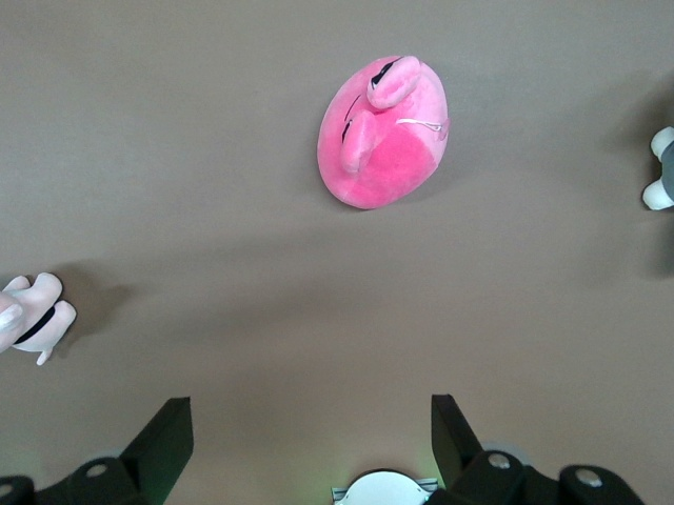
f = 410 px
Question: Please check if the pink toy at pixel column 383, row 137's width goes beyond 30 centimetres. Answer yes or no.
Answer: no

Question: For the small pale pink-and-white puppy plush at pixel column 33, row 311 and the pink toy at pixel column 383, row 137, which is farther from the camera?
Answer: the small pale pink-and-white puppy plush

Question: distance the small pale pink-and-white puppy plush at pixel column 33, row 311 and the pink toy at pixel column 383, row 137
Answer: ~22.1 inches

